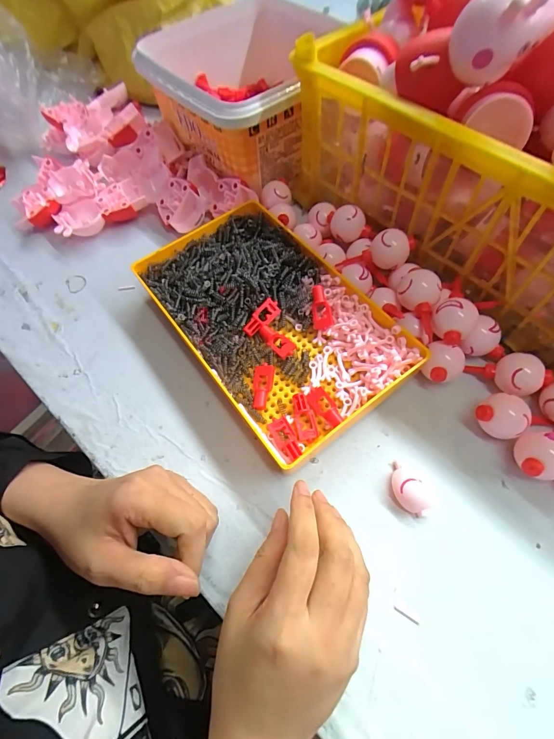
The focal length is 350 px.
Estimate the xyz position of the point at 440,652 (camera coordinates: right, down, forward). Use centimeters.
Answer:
(10.4, 18.0, 22.4)

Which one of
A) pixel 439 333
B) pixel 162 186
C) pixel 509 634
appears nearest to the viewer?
pixel 509 634

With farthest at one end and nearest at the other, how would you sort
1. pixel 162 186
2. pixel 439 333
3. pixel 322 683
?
pixel 162 186
pixel 439 333
pixel 322 683

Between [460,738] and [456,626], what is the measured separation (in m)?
0.054

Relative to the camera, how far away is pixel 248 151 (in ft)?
1.206

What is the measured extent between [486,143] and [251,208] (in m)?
0.215

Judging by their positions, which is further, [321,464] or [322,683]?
[321,464]

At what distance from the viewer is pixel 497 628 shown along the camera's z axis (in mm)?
228

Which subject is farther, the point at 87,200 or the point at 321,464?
the point at 87,200

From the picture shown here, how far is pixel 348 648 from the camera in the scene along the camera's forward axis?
0.620 ft

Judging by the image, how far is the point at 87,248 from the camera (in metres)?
0.411

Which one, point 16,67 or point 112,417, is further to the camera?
point 16,67

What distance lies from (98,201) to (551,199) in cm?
44.4

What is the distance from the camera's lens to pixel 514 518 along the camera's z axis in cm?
25.6

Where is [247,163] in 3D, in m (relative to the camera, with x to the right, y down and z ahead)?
(-0.031, -0.222, 0.379)

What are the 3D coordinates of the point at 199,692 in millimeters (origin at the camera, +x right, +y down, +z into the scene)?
(-69, 285, 312)

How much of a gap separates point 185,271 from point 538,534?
0.357m

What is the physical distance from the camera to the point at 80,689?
7.81 inches

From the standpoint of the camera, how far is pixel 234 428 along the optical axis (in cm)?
30.1

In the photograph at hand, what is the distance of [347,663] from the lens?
18.8cm

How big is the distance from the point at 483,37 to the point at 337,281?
7.03 inches

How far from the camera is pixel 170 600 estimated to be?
0.337 metres

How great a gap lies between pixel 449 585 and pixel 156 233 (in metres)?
0.442
